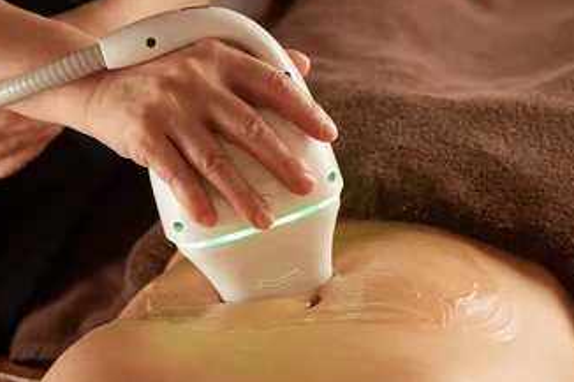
- depth of the massage device handpiece at 228,236: 94.6 cm
- d(pixel 157,143, the massage device handpiece at 228,236): 6.4 cm
- pixel 157,143 depth value: 92.7 cm
- farther from camera (pixel 407,338 vs pixel 337,43): pixel 337,43
